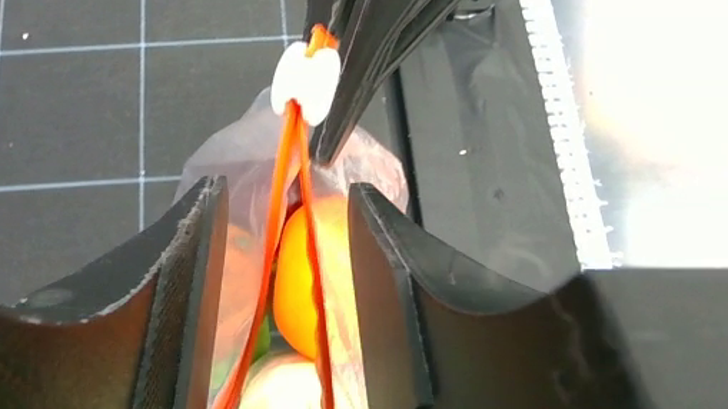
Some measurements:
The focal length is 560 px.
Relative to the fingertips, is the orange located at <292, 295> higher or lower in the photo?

Lower.

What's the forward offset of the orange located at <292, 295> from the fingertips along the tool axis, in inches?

0.7 inches forward.

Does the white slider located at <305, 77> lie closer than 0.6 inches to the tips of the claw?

Nope

